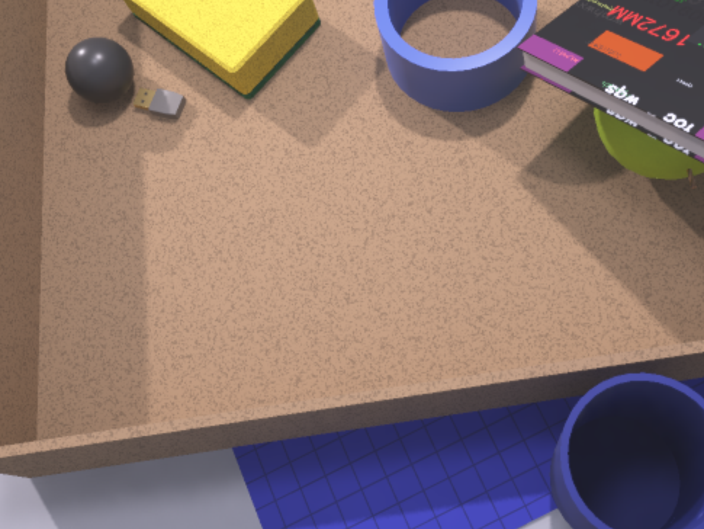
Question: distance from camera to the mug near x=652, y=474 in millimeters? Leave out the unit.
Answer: 434

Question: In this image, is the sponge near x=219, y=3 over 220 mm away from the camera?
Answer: yes

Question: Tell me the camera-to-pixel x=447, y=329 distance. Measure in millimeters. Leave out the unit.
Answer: 477

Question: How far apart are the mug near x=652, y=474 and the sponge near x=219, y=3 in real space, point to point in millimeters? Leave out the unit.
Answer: 356

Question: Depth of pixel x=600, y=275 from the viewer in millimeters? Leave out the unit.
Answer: 472

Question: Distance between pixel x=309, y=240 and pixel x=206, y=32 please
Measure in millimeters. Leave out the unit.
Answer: 138

